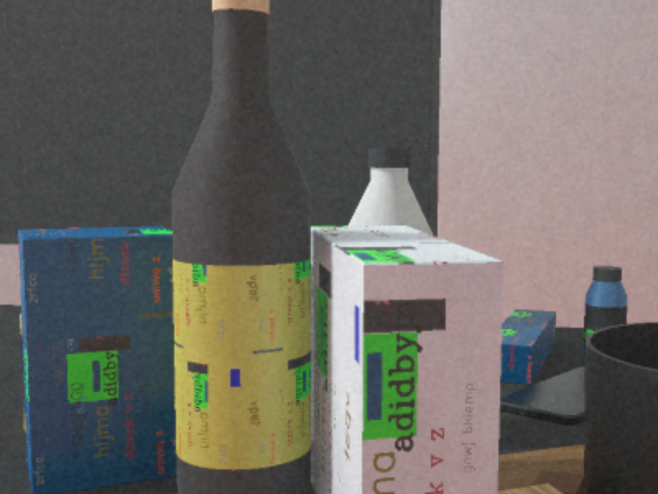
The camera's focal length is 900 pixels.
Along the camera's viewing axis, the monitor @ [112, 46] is 89.5 cm out.
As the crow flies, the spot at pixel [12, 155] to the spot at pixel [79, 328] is 41.8 cm.
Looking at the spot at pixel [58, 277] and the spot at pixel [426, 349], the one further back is the spot at pixel [58, 277].
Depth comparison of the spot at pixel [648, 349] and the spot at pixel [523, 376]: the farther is the spot at pixel [523, 376].
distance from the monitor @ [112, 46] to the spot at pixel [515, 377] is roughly 49.6 cm
